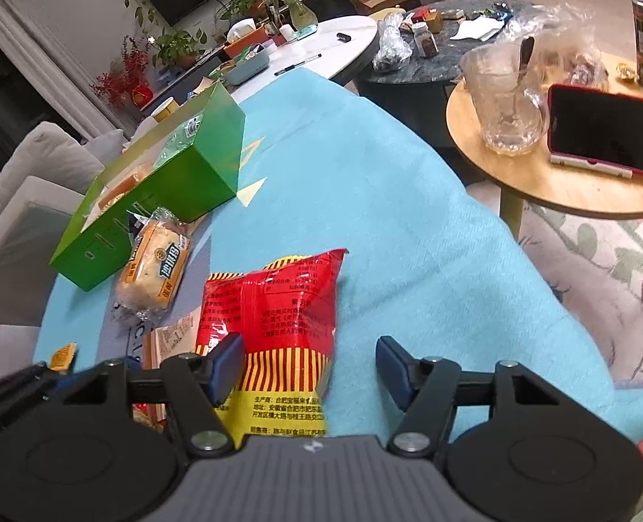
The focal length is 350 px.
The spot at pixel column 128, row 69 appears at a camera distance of 188 centimetres.
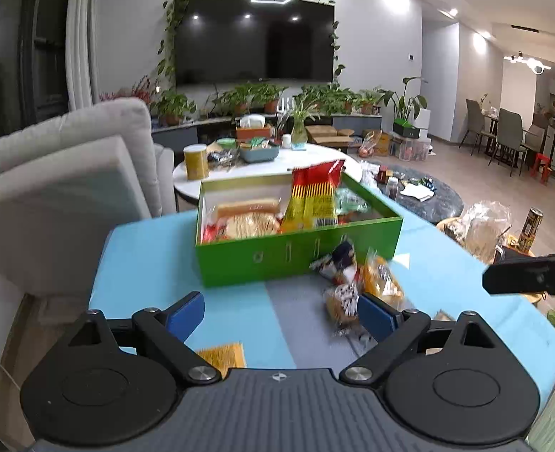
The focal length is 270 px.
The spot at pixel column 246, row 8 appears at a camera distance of 185 centimetres.
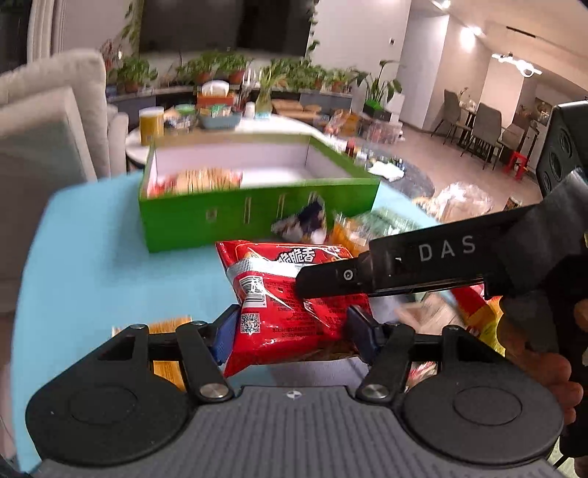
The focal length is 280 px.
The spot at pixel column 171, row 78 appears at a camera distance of 186 centimetres.
